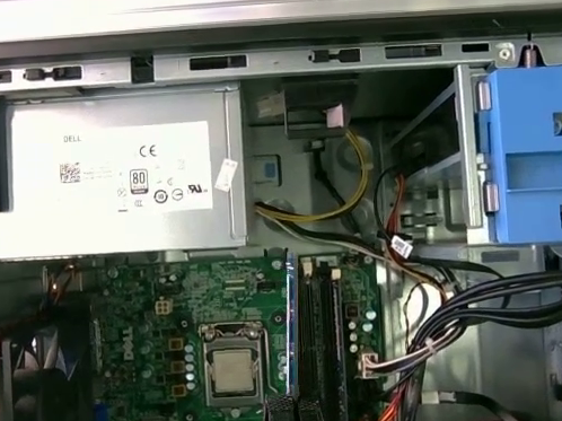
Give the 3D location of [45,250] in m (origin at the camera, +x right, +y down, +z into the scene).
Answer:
(-0.115, 0.019, 0.214)

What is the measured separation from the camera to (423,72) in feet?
0.740

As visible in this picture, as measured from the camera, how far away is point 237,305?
1.153 ft

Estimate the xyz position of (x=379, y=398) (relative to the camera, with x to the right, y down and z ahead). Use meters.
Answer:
(0.070, 0.134, 0.312)

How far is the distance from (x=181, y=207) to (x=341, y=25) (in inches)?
4.38

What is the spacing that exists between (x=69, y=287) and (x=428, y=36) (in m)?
0.280

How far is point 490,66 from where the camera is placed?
0.719 ft

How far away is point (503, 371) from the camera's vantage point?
0.369 meters

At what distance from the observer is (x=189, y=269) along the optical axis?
1.161ft

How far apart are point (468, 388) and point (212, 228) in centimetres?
27.8

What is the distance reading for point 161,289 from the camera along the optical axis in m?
0.351

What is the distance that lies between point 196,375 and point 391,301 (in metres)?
0.165

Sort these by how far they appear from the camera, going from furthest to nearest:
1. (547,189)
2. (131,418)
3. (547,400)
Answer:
(547,400)
(131,418)
(547,189)

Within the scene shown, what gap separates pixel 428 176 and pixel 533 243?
3.67 inches

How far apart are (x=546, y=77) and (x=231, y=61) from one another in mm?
145

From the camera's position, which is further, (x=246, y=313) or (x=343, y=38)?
(x=246, y=313)

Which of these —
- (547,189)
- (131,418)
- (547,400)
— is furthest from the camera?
(547,400)

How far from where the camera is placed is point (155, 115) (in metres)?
0.220

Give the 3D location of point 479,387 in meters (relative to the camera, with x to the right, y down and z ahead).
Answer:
(0.164, 0.147, 0.366)

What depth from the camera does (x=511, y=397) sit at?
0.366 metres

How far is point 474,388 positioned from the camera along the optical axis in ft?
1.199

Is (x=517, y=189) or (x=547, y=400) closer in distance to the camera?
(x=517, y=189)

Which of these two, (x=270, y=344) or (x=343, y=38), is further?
(x=270, y=344)
